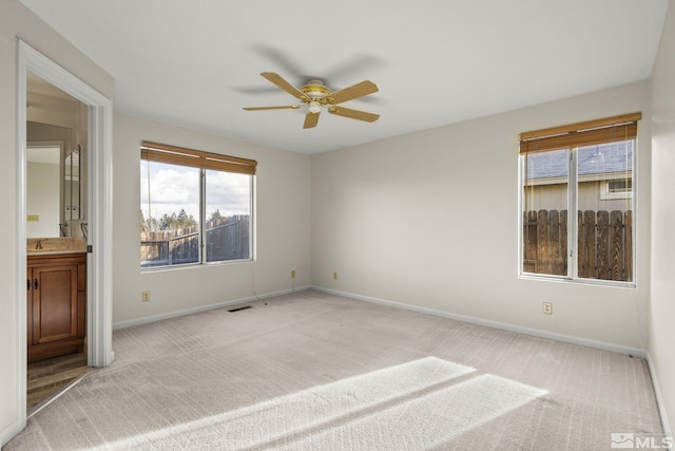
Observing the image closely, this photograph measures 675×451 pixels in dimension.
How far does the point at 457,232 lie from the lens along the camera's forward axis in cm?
406

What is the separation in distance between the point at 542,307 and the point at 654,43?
7.88ft

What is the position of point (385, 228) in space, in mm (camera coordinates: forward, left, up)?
(4816, -705, -46)

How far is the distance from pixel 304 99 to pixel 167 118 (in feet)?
6.80

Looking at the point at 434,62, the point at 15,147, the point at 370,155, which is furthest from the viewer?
the point at 370,155

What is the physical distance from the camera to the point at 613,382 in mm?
2436

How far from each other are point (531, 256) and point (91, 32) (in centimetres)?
430

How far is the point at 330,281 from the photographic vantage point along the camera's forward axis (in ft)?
18.3

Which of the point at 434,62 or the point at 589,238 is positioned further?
the point at 589,238

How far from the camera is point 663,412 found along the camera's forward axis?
6.38ft

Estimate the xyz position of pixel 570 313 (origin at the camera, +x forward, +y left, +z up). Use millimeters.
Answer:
(3240, -2298, -865)

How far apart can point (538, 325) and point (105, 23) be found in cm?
448

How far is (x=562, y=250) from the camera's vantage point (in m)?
3.39

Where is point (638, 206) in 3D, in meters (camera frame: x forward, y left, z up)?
(2.87, -2.64, 0.17)

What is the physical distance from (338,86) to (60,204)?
309 centimetres

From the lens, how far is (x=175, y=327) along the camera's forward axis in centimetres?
372

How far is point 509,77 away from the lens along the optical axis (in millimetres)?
2812

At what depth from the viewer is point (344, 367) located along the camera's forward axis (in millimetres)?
2746

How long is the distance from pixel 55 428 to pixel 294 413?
1.38 meters

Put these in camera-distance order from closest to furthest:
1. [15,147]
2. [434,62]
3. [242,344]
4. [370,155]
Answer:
[15,147] → [434,62] → [242,344] → [370,155]

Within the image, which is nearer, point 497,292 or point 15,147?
point 15,147

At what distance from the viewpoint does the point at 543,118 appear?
339 cm
